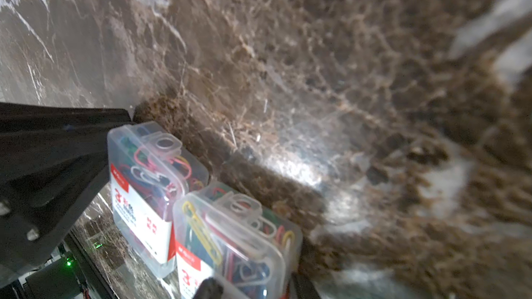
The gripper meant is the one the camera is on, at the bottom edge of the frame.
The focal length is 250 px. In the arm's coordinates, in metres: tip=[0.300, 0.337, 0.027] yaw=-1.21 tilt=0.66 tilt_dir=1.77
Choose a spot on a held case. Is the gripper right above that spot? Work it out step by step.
Held case: pixel (235, 245)
Going straight down, the gripper lands at: (256, 287)
Gap right in the image ≈ -0.005 m
Gap up in the image ≈ 0.020 m
Image right, in the arm's axes = (cos(yaw), sin(yaw)) = (cos(-1.21), sin(-1.21)) = (0.353, -0.936)
Image up, in the arm's axes = (-sin(yaw), cos(yaw)) = (0.936, 0.353)
Move = gap right × image right + gap up × image up = -0.005 × (0.353, -0.936) + 0.020 × (0.936, 0.353) = (0.017, 0.012) m
Goal = tip + move = (0.300, 0.337) + (0.017, 0.012) = (0.317, 0.349) m
Distance to move = √(0.017² + 0.012²) = 0.021 m
Lined up (within 0.02 m)? 0.021 ≥ 0.02, so no
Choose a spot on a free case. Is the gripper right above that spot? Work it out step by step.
Free case: pixel (148, 177)
Going straight down, the gripper lands at: (256, 287)
Gap right in the image ≈ -0.056 m
Gap up in the image ≈ 0.030 m
Image right, in the arm's axes = (cos(yaw), sin(yaw)) = (cos(-1.21), sin(-1.21)) = (0.353, -0.936)
Image up, in the arm's axes = (-sin(yaw), cos(yaw)) = (0.936, 0.353)
Move = gap right × image right + gap up × image up = -0.056 × (0.353, -0.936) + 0.030 × (0.936, 0.353) = (0.008, 0.063) m
Goal = tip + move = (0.300, 0.337) + (0.008, 0.063) = (0.308, 0.400) m
Distance to move = √(0.008² + 0.063²) = 0.064 m
Lined up (within 0.02 m)? 0.064 ≥ 0.02, so no
